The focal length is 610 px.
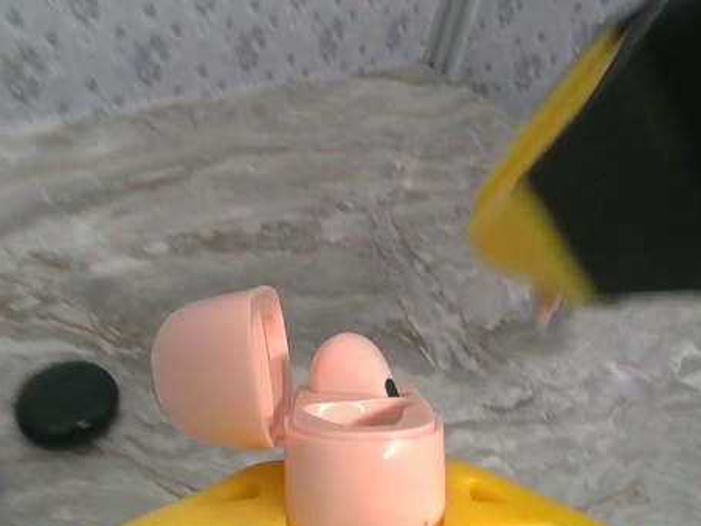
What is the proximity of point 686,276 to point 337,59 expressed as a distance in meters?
0.677

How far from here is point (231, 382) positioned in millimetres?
76

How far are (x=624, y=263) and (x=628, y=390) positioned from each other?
1.029ft

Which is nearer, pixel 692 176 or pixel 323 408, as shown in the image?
pixel 323 408

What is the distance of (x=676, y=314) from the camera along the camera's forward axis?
493 millimetres

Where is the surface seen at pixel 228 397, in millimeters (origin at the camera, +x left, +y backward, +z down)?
(15, -76, 17)

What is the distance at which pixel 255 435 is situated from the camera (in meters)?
0.077

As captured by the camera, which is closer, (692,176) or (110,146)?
(692,176)

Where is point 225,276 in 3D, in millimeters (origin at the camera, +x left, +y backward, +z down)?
(86, -421, 10)

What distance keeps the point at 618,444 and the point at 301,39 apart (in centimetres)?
53.8

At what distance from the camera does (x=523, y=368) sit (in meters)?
0.410

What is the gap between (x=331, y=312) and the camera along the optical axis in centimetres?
41.4

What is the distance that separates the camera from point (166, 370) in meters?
0.080

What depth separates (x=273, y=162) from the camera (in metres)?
0.551

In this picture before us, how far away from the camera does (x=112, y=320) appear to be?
371 millimetres

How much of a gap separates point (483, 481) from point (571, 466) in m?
0.309

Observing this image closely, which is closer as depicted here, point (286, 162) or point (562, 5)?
point (286, 162)

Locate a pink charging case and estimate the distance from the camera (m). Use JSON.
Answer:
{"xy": [365, 522], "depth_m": 0.067}
